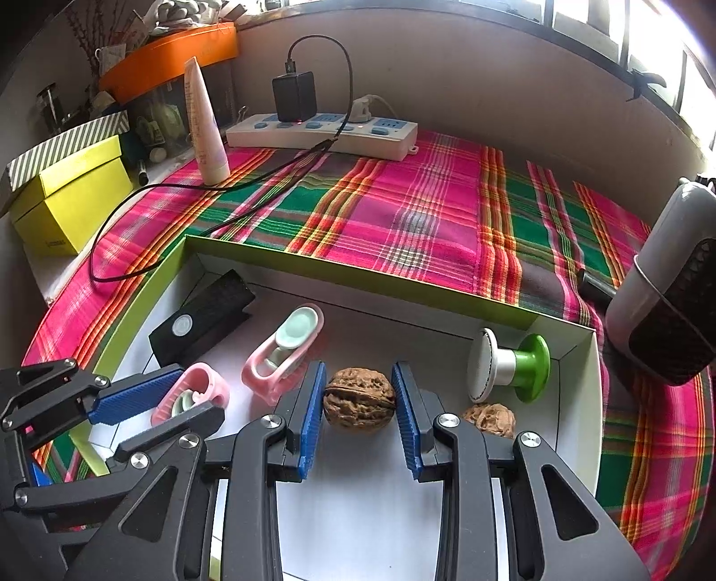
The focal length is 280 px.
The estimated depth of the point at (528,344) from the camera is 11 cm.
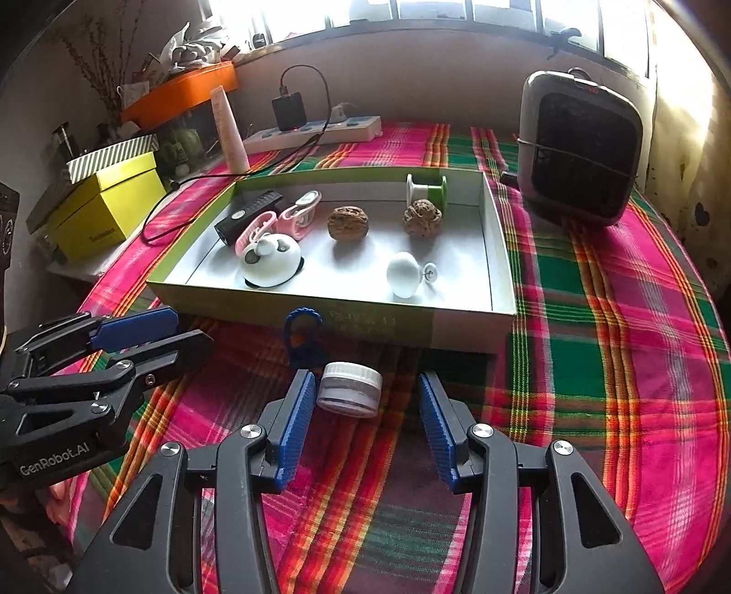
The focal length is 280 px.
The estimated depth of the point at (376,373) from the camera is 11 cm.
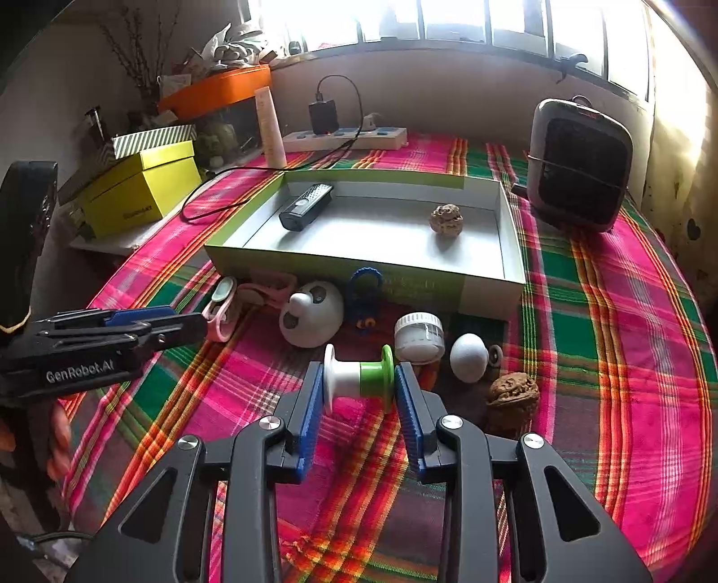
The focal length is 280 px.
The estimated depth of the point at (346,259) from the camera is 17 cm.
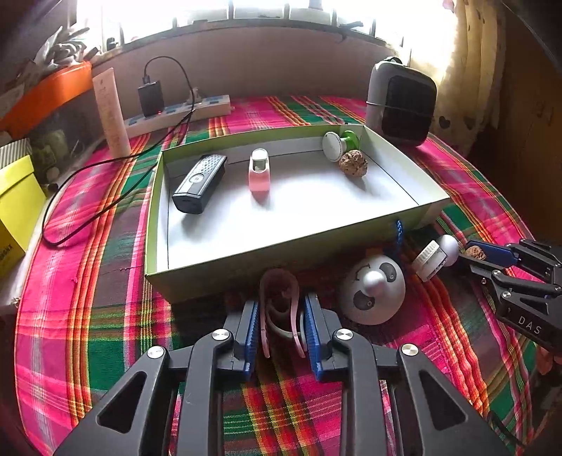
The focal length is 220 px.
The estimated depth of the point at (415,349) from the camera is 6 cm.
